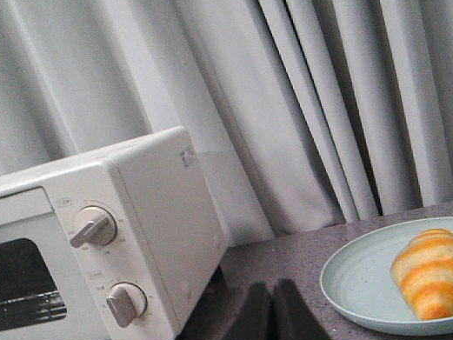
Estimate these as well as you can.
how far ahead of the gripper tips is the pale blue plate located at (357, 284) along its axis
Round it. around 29 centimetres
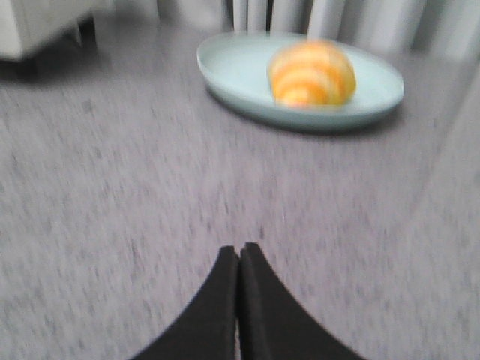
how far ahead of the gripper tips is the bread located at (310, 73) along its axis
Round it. around 23 centimetres
